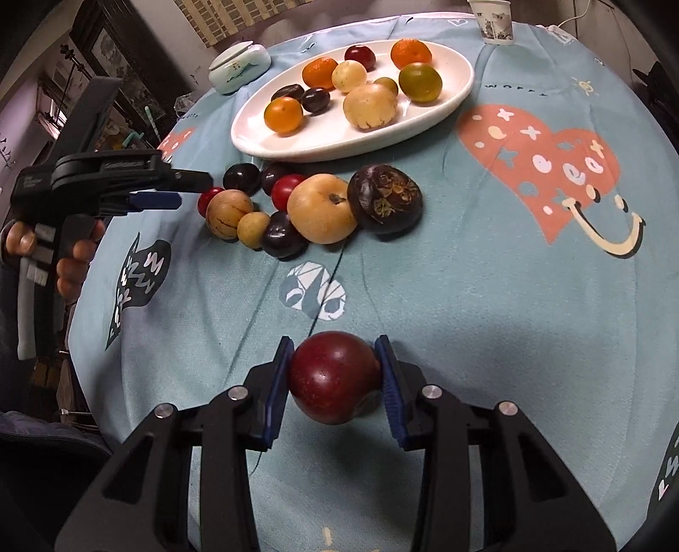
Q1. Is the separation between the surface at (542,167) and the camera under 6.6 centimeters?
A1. nope

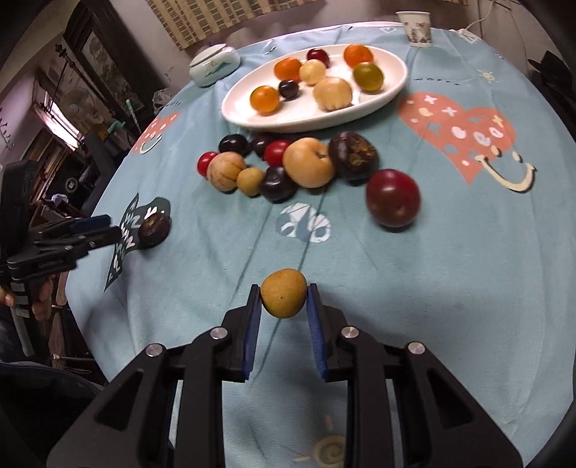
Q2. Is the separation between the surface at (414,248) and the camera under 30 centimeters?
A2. yep

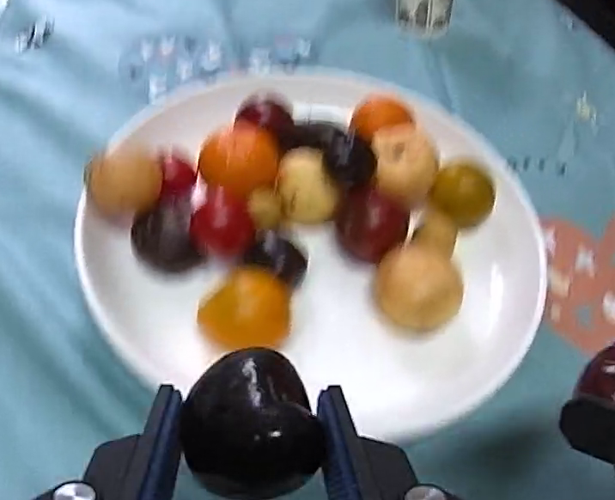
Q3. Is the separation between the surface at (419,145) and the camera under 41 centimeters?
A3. yep

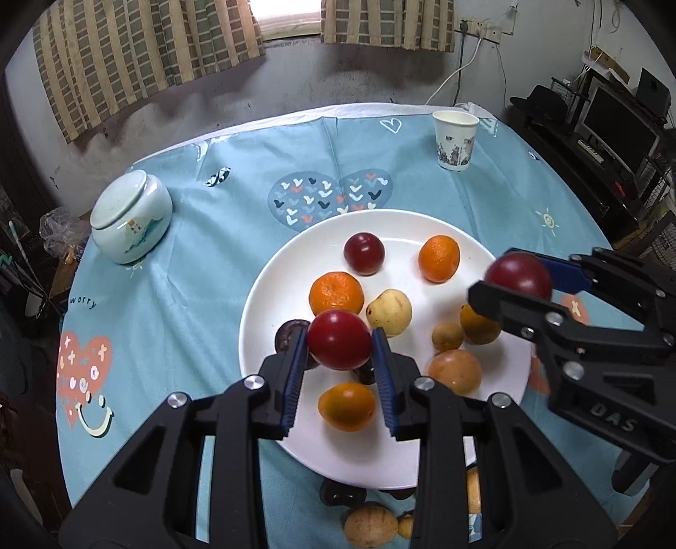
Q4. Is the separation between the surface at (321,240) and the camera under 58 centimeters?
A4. yep

